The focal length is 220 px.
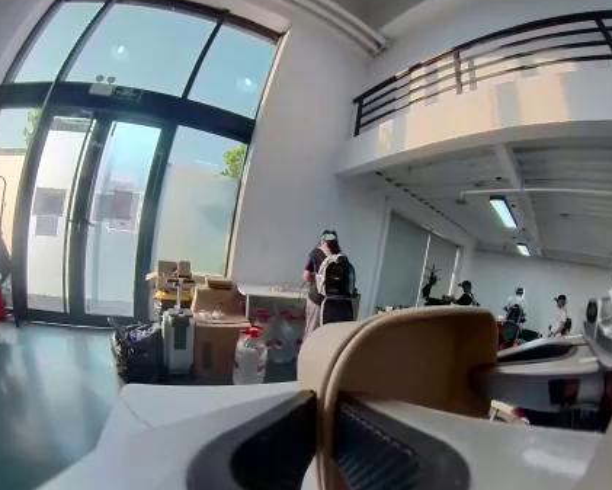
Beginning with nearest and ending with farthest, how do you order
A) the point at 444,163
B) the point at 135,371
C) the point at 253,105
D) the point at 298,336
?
the point at 135,371
the point at 298,336
the point at 444,163
the point at 253,105

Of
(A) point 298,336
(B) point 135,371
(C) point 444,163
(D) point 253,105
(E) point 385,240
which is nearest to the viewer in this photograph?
(B) point 135,371

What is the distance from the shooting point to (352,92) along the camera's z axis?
3032mm

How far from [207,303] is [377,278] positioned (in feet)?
8.25

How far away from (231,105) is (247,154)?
711mm

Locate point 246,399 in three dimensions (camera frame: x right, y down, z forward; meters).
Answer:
(-0.151, 0.367, 0.441)

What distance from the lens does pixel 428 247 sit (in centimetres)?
424.3

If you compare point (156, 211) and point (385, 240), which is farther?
point (385, 240)

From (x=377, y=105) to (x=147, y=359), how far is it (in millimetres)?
3712

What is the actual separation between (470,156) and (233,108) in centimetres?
276.9

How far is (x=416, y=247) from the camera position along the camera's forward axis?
4.04 meters

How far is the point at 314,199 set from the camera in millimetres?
2800

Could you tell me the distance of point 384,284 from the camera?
11.868ft

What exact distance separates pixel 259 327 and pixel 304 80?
3.07 meters

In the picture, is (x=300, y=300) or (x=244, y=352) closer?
(x=244, y=352)

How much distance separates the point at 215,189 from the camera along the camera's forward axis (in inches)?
98.82

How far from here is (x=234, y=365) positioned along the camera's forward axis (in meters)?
1.49

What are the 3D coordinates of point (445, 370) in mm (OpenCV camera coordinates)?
(94, 81, 114)

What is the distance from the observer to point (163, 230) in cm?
224.2

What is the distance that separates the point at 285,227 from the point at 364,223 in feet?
4.07

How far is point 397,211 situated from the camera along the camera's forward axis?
3592 mm

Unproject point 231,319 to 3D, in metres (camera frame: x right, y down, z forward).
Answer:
(-0.657, 0.633, 1.793)

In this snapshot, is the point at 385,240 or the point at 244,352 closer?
the point at 244,352
